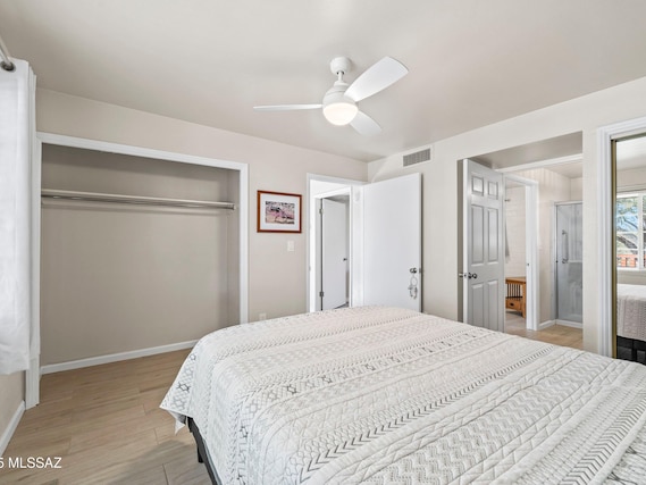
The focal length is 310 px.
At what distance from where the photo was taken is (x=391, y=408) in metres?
1.02

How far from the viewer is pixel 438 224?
3.44 meters

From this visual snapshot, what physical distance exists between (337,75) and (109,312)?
3.23 m

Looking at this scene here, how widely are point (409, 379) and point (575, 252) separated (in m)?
3.81

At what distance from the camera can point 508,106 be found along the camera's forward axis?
260 centimetres

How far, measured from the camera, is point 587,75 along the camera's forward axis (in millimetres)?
2119

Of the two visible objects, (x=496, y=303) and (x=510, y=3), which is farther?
(x=496, y=303)

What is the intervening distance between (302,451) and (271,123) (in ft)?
9.12

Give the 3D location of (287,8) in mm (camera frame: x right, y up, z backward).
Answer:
(-174, 1157, -1555)

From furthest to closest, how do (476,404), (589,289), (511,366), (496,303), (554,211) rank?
(554,211)
(496,303)
(589,289)
(511,366)
(476,404)

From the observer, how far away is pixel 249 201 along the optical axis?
133 inches

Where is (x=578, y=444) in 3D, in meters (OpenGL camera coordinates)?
(0.69, -0.55, -0.85)

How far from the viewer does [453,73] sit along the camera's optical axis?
2.11m

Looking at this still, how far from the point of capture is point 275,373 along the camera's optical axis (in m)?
1.27

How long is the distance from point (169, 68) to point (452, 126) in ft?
8.13

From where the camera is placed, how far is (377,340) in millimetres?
1700

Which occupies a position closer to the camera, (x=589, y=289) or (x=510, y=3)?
(x=510, y=3)

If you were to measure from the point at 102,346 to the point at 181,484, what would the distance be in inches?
88.7

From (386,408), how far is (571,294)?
4.37 metres

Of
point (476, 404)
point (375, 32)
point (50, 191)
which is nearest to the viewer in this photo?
point (476, 404)

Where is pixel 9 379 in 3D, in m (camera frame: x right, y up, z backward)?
(-2.01, -0.88, -2.03)

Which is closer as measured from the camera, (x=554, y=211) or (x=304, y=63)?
(x=304, y=63)

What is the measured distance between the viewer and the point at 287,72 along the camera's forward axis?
211 cm
